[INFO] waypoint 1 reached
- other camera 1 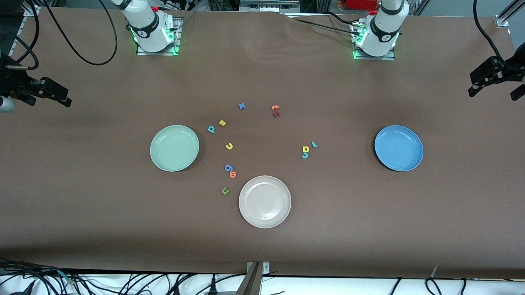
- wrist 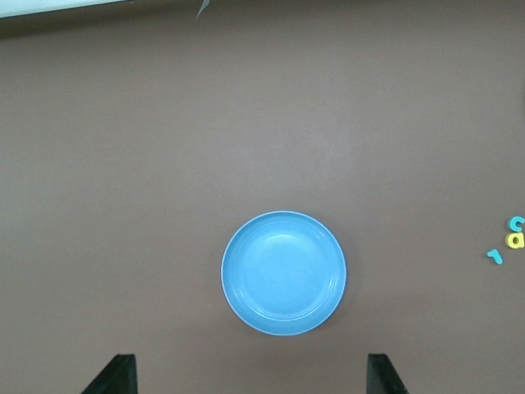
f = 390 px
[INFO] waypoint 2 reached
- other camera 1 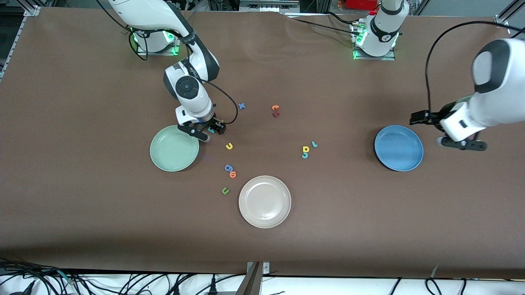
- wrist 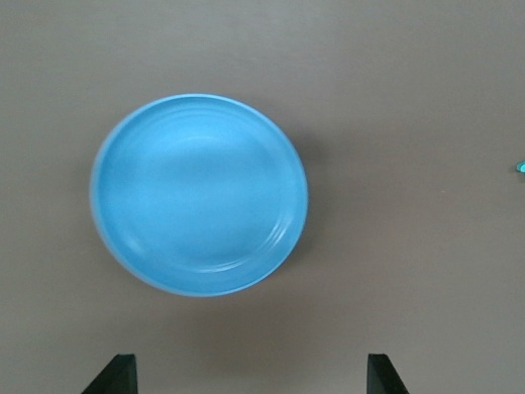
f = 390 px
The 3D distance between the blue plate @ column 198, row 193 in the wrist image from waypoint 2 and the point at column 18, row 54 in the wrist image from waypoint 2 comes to 192 millimeters.
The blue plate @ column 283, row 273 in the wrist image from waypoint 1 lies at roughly 626 millimeters from the camera.
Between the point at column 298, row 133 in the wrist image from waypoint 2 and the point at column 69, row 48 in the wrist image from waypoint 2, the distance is 215 millimeters.
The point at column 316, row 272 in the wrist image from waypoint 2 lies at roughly 422 millimeters from the camera.
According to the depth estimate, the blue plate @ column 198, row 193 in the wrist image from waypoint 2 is 383 millimeters from the camera.
